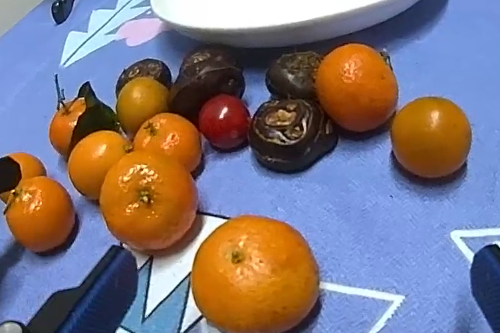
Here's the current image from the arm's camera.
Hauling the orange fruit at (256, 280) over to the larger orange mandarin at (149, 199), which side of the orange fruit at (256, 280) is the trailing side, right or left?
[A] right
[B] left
A
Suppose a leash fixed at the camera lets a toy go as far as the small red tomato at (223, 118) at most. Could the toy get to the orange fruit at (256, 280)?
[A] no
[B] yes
B
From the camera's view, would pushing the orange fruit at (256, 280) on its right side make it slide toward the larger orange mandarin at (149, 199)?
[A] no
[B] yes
B
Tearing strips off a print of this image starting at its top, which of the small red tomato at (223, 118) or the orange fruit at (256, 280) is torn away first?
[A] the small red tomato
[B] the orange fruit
A
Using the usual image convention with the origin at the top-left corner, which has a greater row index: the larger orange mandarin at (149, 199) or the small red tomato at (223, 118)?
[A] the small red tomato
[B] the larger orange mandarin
B
